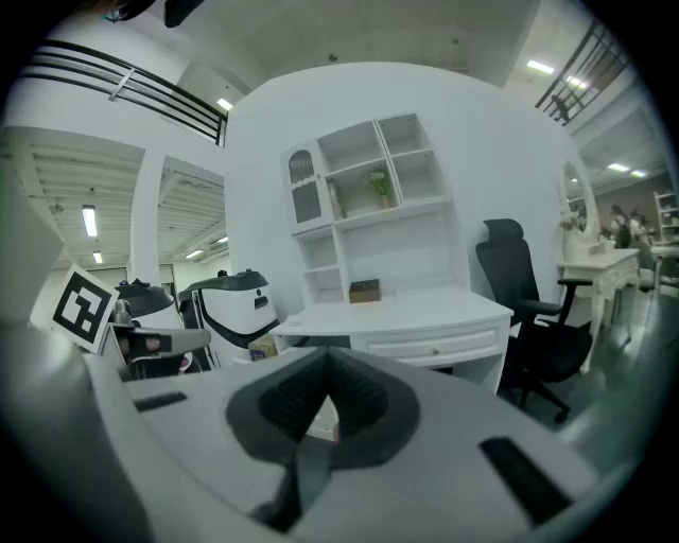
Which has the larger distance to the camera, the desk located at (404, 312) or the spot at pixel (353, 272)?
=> the spot at pixel (353, 272)
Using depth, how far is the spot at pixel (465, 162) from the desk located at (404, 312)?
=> ~110.2 centimeters
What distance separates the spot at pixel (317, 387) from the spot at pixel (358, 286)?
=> ~93.2 centimeters
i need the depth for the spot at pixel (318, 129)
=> ~109.1 centimeters
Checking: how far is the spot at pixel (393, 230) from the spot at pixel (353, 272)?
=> ~39.5 centimeters
